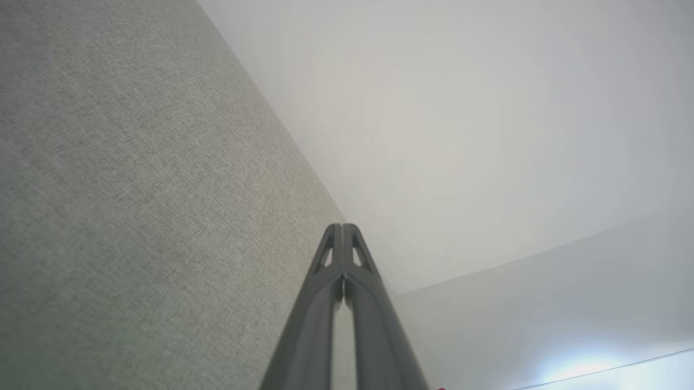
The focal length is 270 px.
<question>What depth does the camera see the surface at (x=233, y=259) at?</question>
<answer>20.7cm.</answer>
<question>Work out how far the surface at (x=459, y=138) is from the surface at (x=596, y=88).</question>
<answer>27.7cm.</answer>
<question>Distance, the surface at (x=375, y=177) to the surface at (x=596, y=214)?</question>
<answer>58.4cm.</answer>
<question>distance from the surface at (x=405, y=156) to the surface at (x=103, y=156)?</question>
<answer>56.4cm.</answer>
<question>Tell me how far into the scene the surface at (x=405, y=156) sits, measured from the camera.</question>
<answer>63.7cm.</answer>
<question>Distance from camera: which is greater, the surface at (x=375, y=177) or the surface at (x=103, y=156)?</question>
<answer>The surface at (x=375, y=177).</answer>
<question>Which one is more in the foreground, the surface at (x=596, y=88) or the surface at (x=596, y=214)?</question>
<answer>The surface at (x=596, y=88).</answer>
